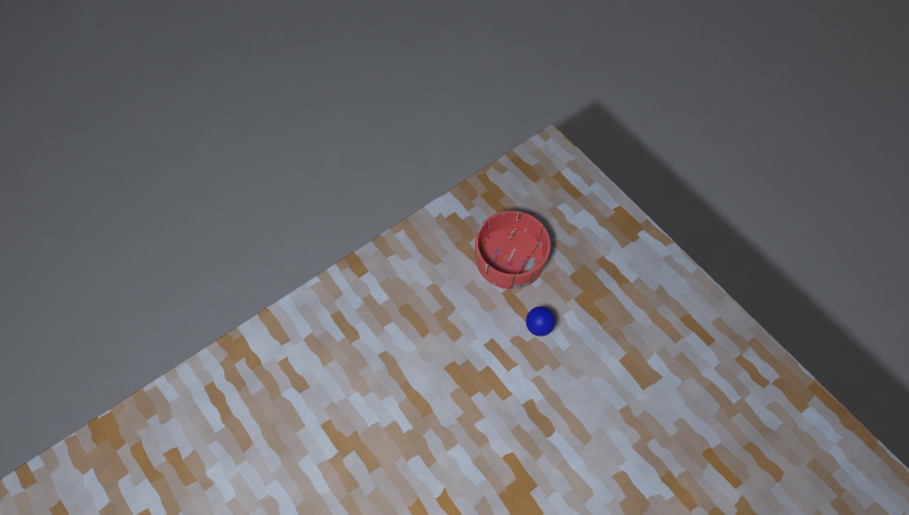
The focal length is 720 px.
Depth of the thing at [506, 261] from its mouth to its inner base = 42 millimeters
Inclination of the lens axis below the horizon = 63 degrees
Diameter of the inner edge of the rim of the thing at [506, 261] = 102 millimeters
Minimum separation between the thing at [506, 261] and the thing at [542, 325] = 43 millimeters
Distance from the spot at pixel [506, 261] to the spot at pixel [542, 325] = 131 millimeters
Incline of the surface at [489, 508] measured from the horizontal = 0 degrees
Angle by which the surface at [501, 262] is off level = 0 degrees
